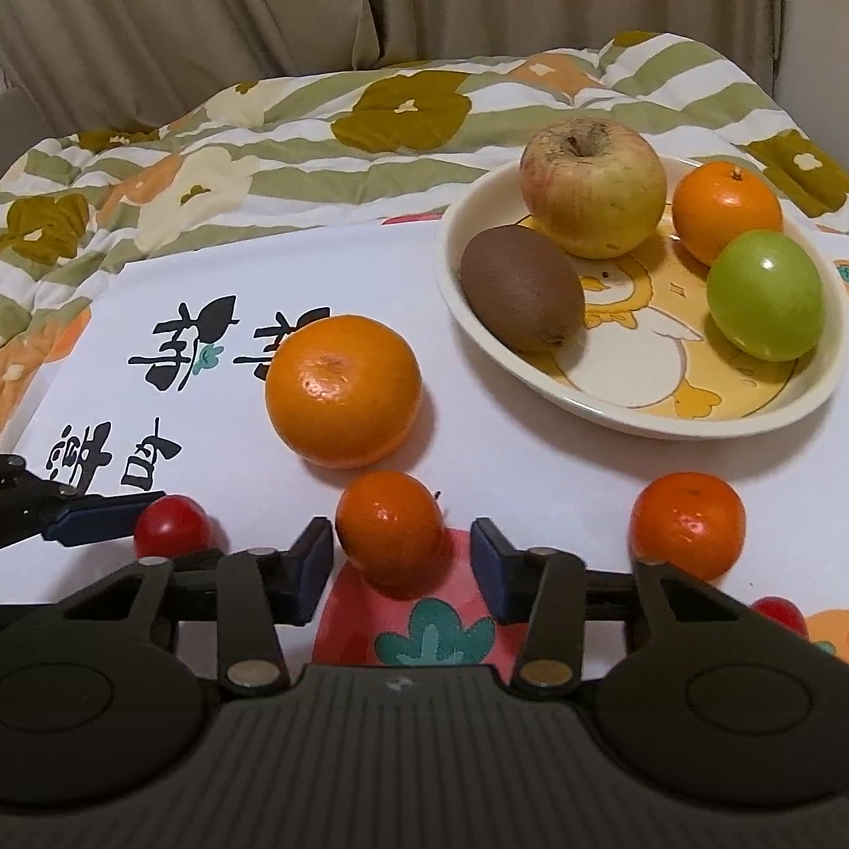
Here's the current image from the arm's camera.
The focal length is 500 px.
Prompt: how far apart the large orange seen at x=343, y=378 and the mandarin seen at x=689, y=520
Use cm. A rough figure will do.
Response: 12 cm

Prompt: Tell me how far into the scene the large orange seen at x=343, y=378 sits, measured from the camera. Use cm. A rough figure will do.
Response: 17 cm

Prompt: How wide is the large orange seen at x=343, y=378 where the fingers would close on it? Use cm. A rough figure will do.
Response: 6 cm

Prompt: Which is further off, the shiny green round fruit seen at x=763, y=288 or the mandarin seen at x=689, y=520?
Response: The shiny green round fruit

